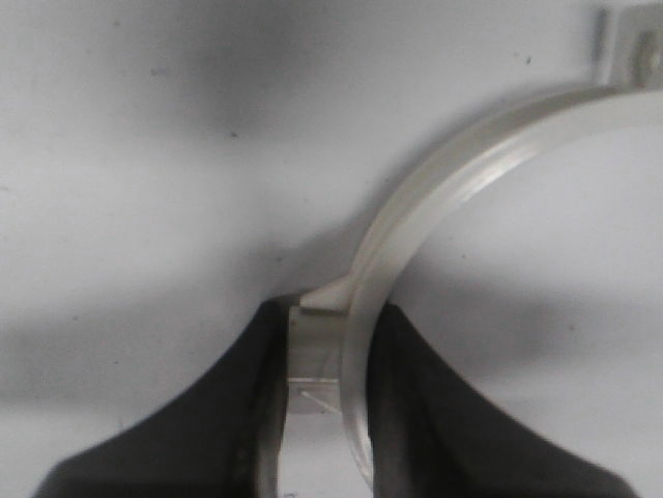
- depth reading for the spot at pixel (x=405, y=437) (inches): 3.5
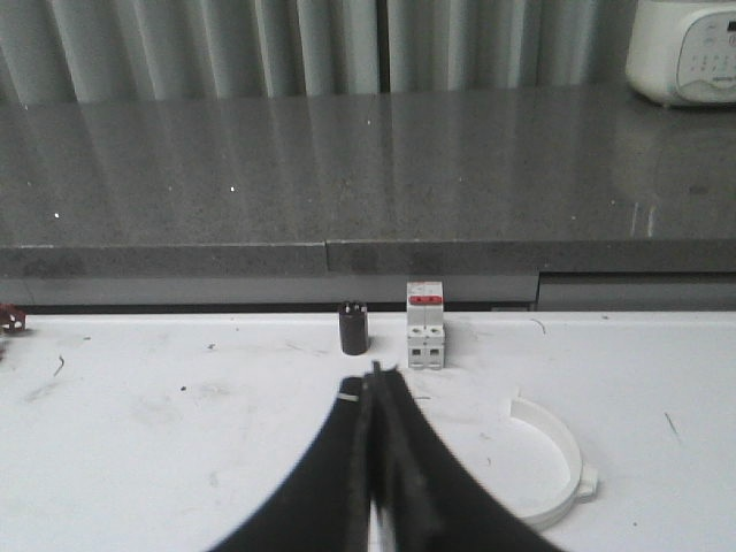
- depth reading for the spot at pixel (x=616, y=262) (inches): 22.4
